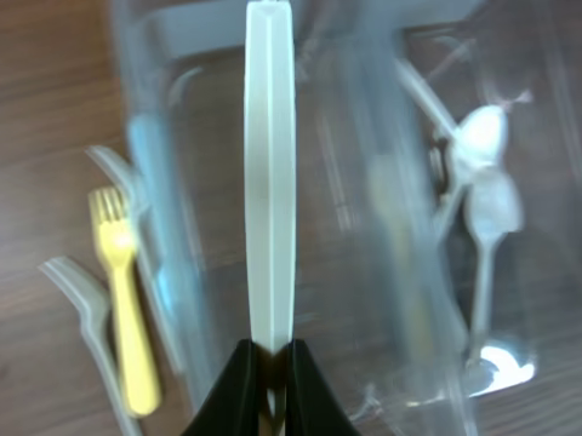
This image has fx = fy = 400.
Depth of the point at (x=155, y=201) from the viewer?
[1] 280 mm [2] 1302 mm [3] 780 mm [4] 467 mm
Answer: 1
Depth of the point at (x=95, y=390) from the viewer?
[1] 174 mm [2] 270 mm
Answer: 2
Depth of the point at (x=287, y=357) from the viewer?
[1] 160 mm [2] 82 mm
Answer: 2
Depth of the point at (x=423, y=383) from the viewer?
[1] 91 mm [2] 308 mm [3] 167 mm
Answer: 2
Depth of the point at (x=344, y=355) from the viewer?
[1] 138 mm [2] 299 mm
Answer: 2
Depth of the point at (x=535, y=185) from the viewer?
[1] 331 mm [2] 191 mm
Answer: 1
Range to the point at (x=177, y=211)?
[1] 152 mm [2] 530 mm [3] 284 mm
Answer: 3
